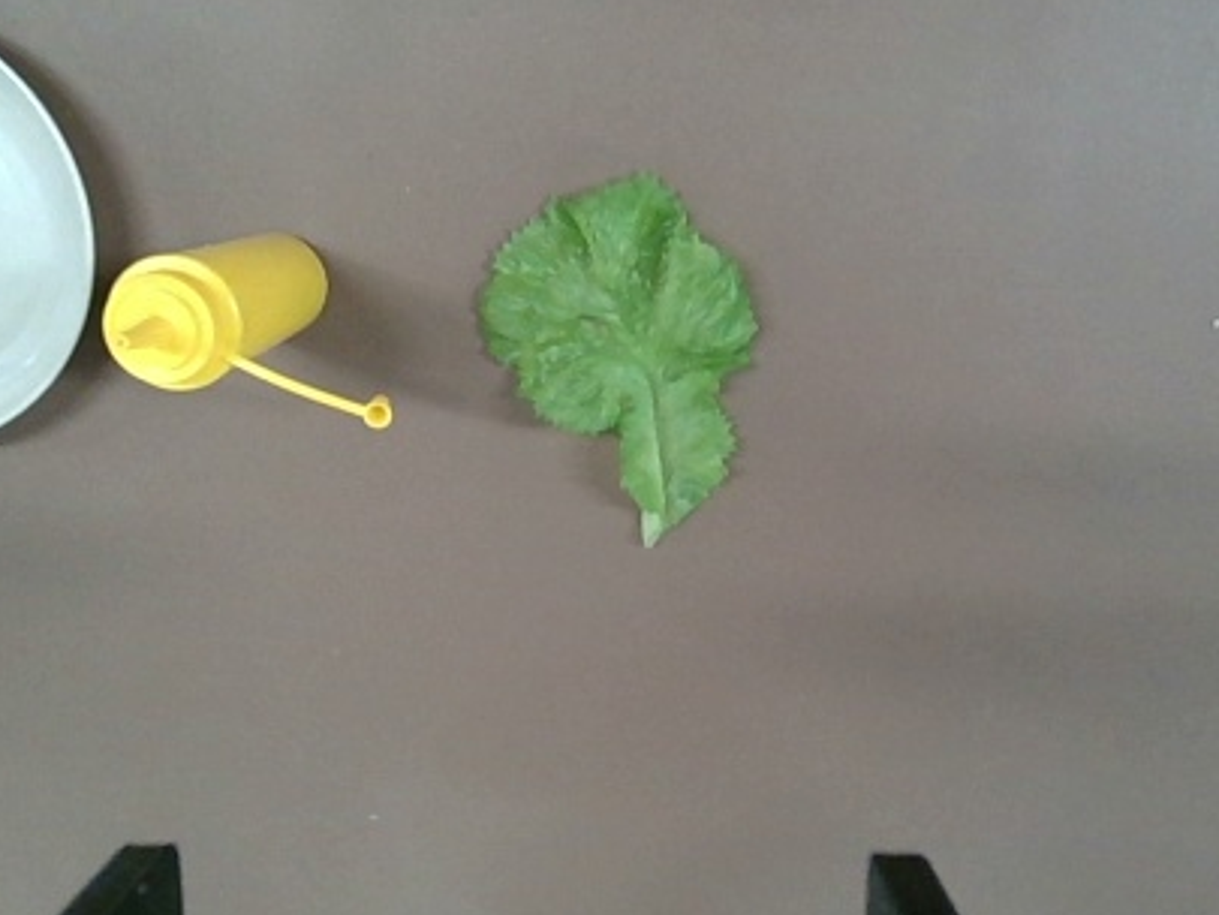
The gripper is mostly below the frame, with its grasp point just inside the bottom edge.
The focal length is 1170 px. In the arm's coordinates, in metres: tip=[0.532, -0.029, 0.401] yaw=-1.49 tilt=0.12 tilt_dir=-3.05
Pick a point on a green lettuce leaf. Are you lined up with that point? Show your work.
Green lettuce leaf: at (621, 317)
Where the gripper would land: (578, 398)
Gap right in the image ≈ 0.020 m
Gap up in the image ≈ 0.036 m
Image right, in the arm's axes = (cos(yaw), sin(yaw)) = (cos(-1.49), sin(-1.49)) = (0.081, -0.997)
Image up, in the arm's axes = (-sin(yaw), cos(yaw)) = (0.997, 0.081)
Move = gap right · image right + gap up · image up = 0.020 · (0.081, -0.997) + 0.036 · (0.997, 0.081) = (0.038, -0.017) m
Goal = tip + move = (0.532, -0.029) + (0.038, -0.017) = (0.570, -0.046) m
Length of the move = √(0.038² + (-0.017)²) = 0.042 m
Lined up (within 0.02 m)? 0.042 ≥ 0.02, so no
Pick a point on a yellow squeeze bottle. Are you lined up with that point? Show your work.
Yellow squeeze bottle: at (188, 317)
Where the gripper would land: (578, 398)
Gap right in the image ≈ -0.129 m
Gap up in the image ≈ 0.053 m
Image right, in the arm's axes = (cos(yaw), sin(yaw)) = (cos(-1.49), sin(-1.49)) = (0.081, -0.997)
Image up, in the arm's axes = (-sin(yaw), cos(yaw)) = (0.997, 0.081)
Move = gap right · image right + gap up · image up = -0.129 · (0.081, -0.997) + 0.053 · (0.997, 0.081) = (0.042, 0.133) m
Goal = tip + move = (0.532, -0.029) + (0.042, 0.133) = (0.574, 0.104) m
Length of the move = √(0.042² + 0.133²) = 0.139 m
Lined up (within 0.02 m)? 0.139 ≥ 0.02, so no
